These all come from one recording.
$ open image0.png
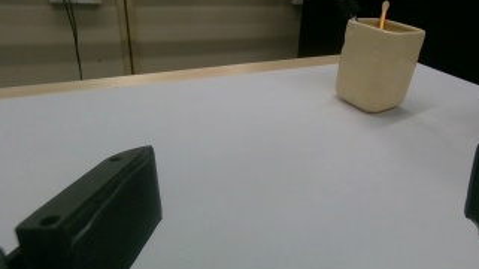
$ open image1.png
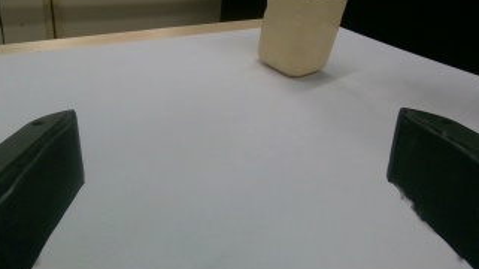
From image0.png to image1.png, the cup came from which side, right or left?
right
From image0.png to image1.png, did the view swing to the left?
no
